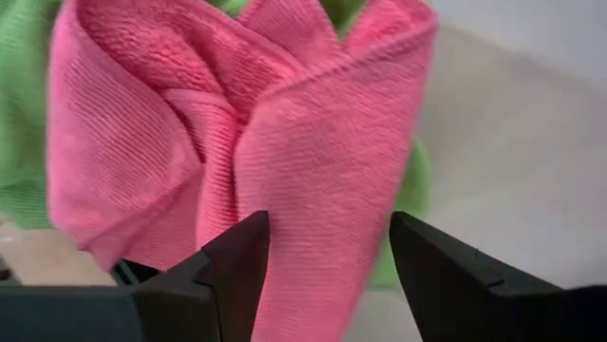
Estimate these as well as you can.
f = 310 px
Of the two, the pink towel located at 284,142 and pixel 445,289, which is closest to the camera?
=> Pixel 445,289 is closest.
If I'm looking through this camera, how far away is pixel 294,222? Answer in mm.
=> About 111 mm.
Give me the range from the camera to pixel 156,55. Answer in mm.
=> Maybe 119 mm.
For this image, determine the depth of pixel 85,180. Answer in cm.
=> Estimated at 13.1 cm.
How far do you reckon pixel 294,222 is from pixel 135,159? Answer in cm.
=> I get 7.5 cm.
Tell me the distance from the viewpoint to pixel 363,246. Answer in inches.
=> The depth is 4.4 in.
